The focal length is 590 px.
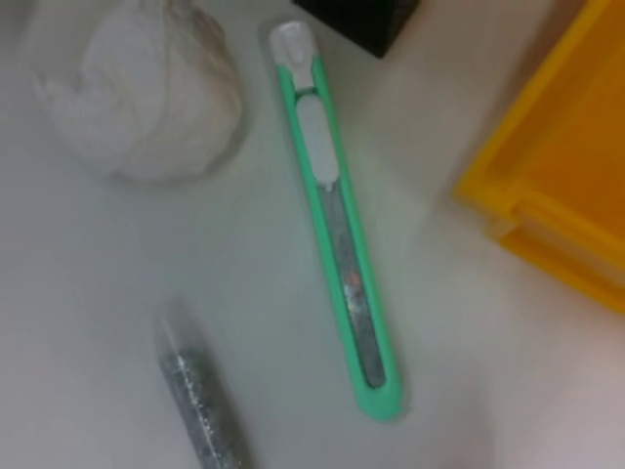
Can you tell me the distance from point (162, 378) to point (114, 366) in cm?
1.6

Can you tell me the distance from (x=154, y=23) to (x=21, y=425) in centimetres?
13.3

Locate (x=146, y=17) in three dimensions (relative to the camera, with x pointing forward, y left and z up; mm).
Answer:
(162, 47, 59)

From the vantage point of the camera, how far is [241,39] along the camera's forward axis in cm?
20.1

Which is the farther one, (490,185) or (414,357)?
(414,357)

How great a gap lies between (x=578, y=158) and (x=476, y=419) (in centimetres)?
8.9

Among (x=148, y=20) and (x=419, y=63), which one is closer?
(x=148, y=20)

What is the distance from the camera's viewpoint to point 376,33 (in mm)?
183

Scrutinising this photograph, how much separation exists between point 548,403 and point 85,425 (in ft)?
0.488

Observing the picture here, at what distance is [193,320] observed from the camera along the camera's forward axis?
0.639ft

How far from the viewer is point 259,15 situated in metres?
0.201

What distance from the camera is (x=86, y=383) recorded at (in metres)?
0.194

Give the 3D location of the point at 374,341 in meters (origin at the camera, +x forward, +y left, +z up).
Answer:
(0.190, -0.018, -0.034)

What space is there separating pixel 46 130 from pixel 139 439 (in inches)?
4.20

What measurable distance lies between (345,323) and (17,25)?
0.492ft

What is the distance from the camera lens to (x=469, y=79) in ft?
0.651

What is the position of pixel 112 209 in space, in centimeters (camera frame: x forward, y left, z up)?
(19.8, 6.9, 0.9)

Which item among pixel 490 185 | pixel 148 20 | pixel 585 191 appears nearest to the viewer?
pixel 490 185

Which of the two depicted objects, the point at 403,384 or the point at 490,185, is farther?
the point at 403,384

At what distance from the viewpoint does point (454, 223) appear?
0.195 m

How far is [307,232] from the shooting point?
7.71 inches

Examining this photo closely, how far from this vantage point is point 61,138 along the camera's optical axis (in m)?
0.200

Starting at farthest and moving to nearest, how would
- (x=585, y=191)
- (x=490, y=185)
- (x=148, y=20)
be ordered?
1. (x=585, y=191)
2. (x=148, y=20)
3. (x=490, y=185)
